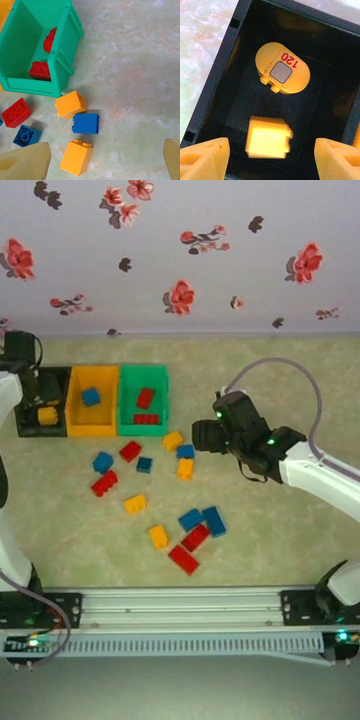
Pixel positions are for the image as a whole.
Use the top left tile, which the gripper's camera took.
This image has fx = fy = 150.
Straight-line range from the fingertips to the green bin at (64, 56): 185 millimetres.
